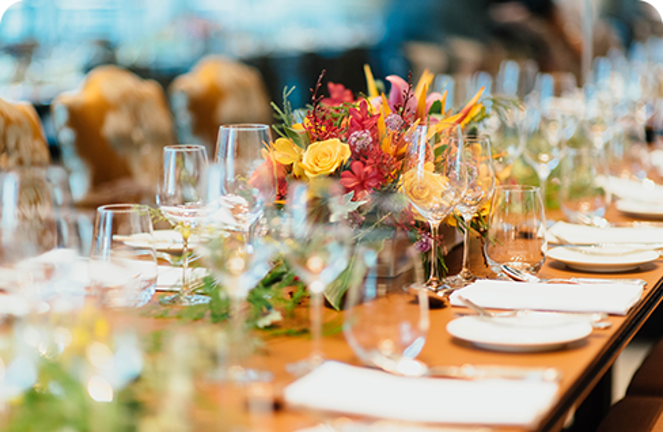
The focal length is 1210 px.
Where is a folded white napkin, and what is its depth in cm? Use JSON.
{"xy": [552, 296], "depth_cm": 153.4}
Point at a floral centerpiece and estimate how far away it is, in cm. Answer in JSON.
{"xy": [362, 148], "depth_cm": 161.7}
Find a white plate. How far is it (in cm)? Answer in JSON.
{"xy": [521, 332], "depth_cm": 137.5}
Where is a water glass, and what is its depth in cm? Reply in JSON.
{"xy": [386, 310], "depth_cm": 120.4}
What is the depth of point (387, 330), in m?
1.211
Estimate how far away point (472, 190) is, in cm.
165.7
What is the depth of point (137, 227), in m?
1.461
